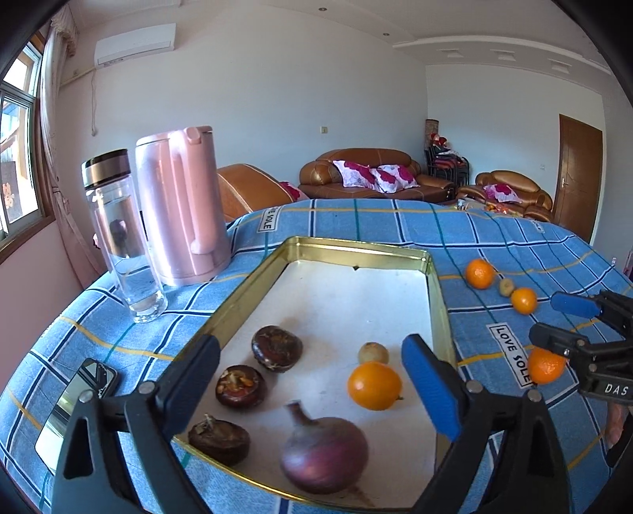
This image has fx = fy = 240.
depth at the gold tin tray @ (358, 246) = 12.4 inches
estimated depth of the spot at (345, 118) = 104.7 inches
farther from lens, the pink kettle @ (182, 206) or the purple onion @ (325, 455) = the pink kettle
distance the small yellowish fruit @ (373, 352) to the pink kettle @ (182, 206) = 11.0 inches
